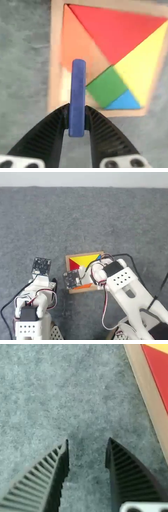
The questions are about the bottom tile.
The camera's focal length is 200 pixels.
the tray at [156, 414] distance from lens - 136 millimetres
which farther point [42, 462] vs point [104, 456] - Point [104, 456]
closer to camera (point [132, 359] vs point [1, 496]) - Point [1, 496]
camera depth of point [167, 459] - 135 millimetres
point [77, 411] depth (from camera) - 141 millimetres
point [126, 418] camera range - 140 millimetres
